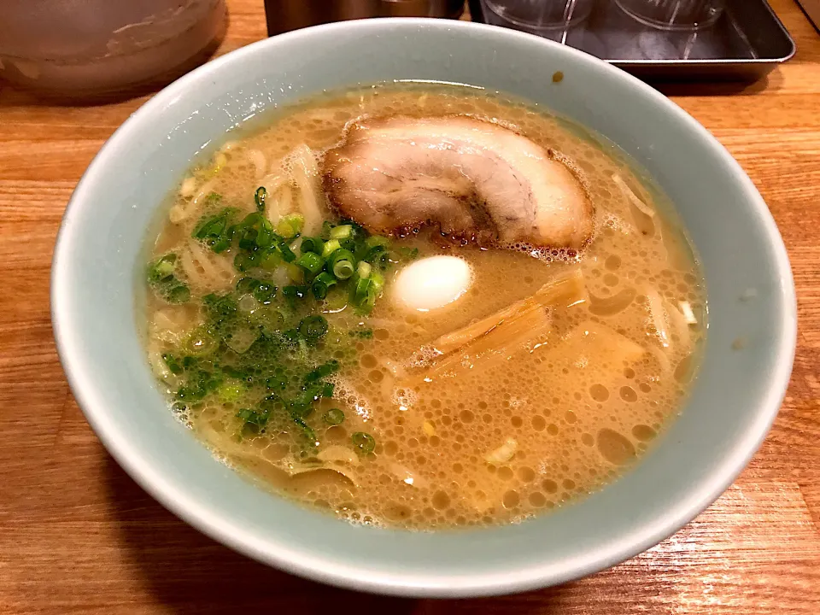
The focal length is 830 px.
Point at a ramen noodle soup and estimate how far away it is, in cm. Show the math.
Location: (422, 307)
Opposite edges: (149, 285), (704, 328)
Span in pixels = √((704 - 149)² + (328 - 285)²) = 557 px
True span ≈ 18.3 cm
Depth = focal length · true span / span in pixels = 830 · 18.3 / 557 = 27.3 cm
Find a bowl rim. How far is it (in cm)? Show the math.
Location: (337, 566)
Opposite edges: (55, 320), (783, 392)
Span in pixels = √((783 - 55)² + (392 - 320)²) = 732 px
True span ≈ 18.7 cm
Depth = focal length · true span / span in pixels = 830 · 18.7 / 732 = 21.2 cm
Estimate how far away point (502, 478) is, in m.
0.239
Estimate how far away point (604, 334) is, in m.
0.271
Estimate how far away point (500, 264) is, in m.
0.290
